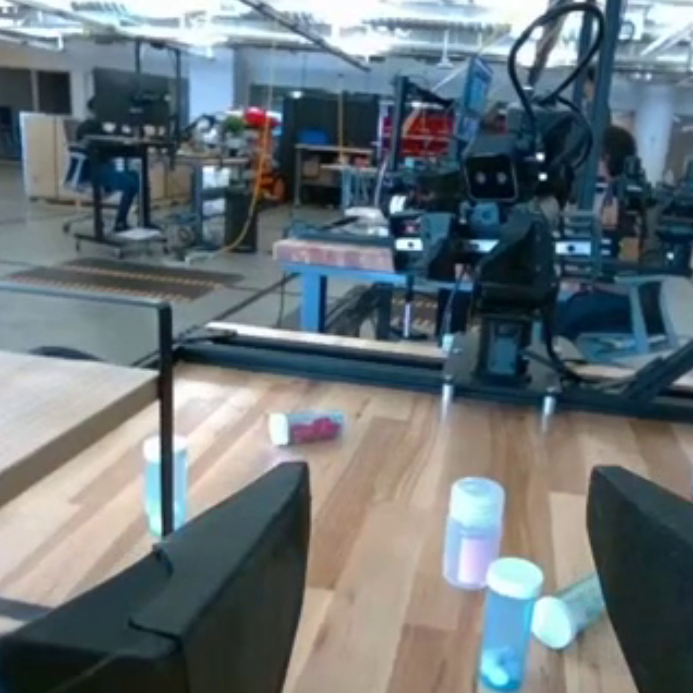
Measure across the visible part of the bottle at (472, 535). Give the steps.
Real span ≈ 6.6 cm
Edges: (467, 587), (479, 478)
Span in the image = sqrt((479 - 467)^2 + (587 - 478)^2) = 110 px
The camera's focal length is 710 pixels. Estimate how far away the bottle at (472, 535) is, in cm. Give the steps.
Distance = focal length * real span / span in the image = 710 * 6.6 / 110 = 42.6 cm
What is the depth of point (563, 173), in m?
0.678
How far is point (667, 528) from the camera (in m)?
0.083
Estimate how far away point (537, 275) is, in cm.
71.9
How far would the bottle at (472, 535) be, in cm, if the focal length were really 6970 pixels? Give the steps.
Distance = focal length * real span / span in the image = 6970 * 6.6 / 110 = 418.2 cm
